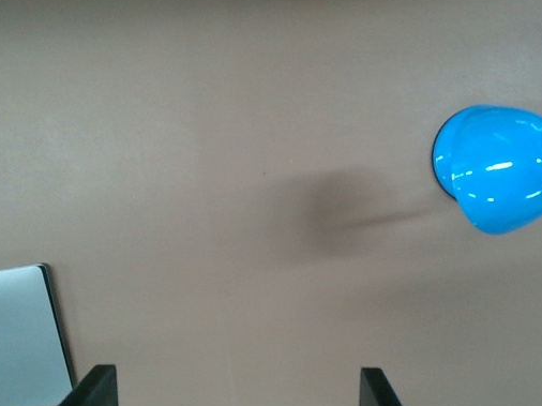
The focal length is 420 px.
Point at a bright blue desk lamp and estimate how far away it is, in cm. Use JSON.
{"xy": [502, 175], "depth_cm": 34.9}
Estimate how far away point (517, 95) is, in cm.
58.7
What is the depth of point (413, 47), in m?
0.574
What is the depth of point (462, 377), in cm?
63.5
